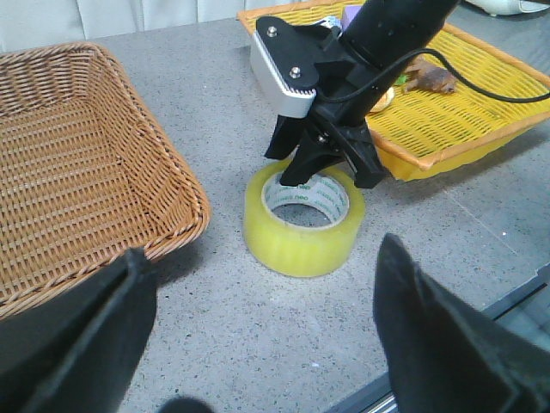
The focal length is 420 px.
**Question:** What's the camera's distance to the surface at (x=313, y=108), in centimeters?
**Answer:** 31.4 centimeters.

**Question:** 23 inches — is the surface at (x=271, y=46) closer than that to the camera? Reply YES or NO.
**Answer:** YES.

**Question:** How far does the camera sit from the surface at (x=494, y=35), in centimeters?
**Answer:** 79.4 centimeters.

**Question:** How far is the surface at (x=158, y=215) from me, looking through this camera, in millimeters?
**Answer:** 398 millimeters.

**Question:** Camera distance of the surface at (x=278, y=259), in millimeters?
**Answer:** 372 millimeters.

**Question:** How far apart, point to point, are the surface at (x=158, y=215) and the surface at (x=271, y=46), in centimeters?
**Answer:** 20.0 centimeters.

